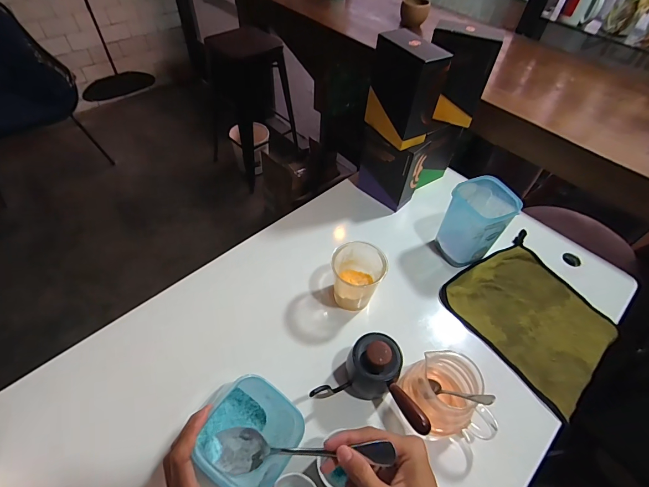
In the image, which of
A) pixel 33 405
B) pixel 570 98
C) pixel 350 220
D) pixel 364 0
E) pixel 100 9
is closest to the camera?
pixel 33 405

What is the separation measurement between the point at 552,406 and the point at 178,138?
6.983 feet

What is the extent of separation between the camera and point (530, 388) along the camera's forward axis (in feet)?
1.707

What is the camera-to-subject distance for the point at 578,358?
0.552m

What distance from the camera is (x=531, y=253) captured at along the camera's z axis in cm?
67.4

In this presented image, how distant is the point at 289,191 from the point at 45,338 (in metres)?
1.206

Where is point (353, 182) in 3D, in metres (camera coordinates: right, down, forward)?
(0.066, -0.140, 0.787)

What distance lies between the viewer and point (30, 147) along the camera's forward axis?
1843 mm

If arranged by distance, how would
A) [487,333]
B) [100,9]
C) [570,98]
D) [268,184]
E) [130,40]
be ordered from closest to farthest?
1. [487,333]
2. [570,98]
3. [268,184]
4. [100,9]
5. [130,40]

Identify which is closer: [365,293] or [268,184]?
[365,293]

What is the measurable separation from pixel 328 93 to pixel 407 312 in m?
1.266

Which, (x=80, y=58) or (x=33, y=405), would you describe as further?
(x=80, y=58)

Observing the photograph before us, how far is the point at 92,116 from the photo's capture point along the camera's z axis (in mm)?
2046

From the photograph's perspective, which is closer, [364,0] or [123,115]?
[364,0]

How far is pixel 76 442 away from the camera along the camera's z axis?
0.455 metres

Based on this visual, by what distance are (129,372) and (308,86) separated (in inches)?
76.79

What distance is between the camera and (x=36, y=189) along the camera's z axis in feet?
5.887

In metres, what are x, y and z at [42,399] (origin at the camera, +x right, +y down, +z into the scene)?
(-0.396, 0.219, 0.483)

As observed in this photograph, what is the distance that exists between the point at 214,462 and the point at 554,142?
0.783 meters

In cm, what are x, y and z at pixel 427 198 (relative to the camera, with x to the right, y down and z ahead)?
(22.6, -10.0, 75.0)

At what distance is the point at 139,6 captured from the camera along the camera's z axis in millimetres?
2120

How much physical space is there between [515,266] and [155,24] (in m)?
2.619

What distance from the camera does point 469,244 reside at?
605 millimetres
